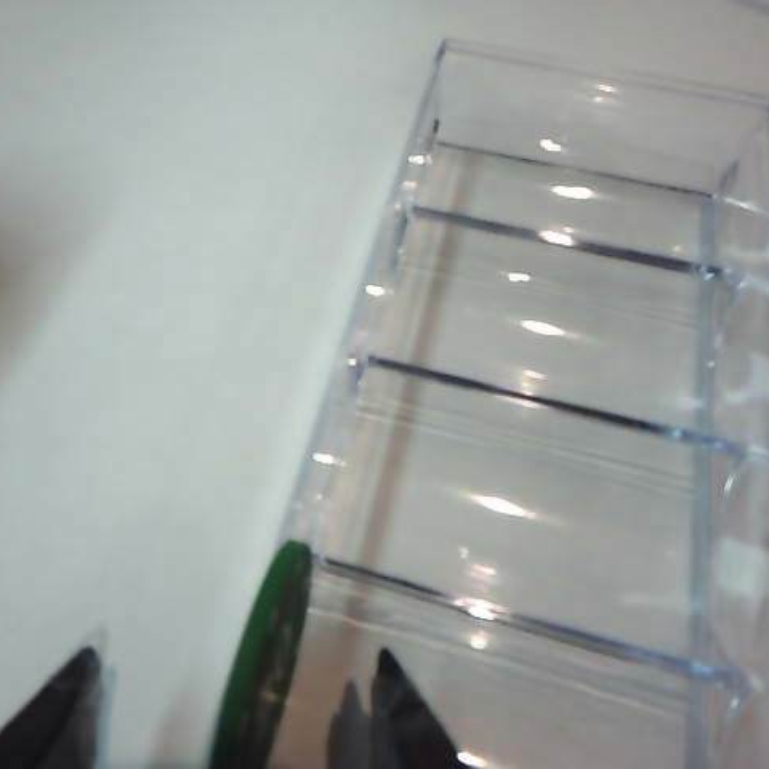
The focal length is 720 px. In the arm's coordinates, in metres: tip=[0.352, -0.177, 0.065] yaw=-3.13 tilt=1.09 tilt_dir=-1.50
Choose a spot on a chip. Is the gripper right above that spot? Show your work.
Chip: pixel (265, 648)
Going straight down, the gripper lands at: (234, 677)
Error right in the picture: about 0.005 m
Error up in the picture: about 0.002 m
Picture right, in the arm's axes = (cos(yaw), sin(yaw)) = (cos(-3.13), sin(-3.13)) = (-1.000, -0.012)
Picture up, in the arm's axes = (-sin(yaw), cos(yaw)) = (0.012, -1.000)
Move = error right * picture right + error up * picture up = 0.005 * (-1.000, -0.012) + 0.002 * (0.012, -1.000) = (-0.005, -0.002) m
Goal = tip + move = (0.352, -0.177) + (-0.005, -0.002) = (0.347, -0.179) m
Length of the move = sqrt((-0.005)^2 + (-0.002)^2) = 0.005 m
Lined up (within 0.02 m)? 0.005 < 0.02, so yes
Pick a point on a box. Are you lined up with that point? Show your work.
Box: pixel (548, 449)
Going straight down, the gripper lands at: (234, 677)
Error right in the picture: about 0.054 m
Error up in the picture: about 0.049 m
Picture right, in the arm's axes = (cos(yaw), sin(yaw)) = (cos(-3.13), sin(-3.13)) = (-1.000, -0.012)
Picture up, in the arm's axes = (-sin(yaw), cos(yaw)) = (0.012, -1.000)
Move = error right * picture right + error up * picture up = 0.054 * (-1.000, -0.012) + 0.049 * (0.012, -1.000) = (-0.053, -0.050) m
Goal = tip + move = (0.352, -0.177) + (-0.053, -0.050) = (0.299, -0.227) m
Length of the move = sqrt((-0.053)^2 + (-0.050)^2) = 0.073 m
Lined up (within 0.02 m)? 0.073 >= 0.02, so no
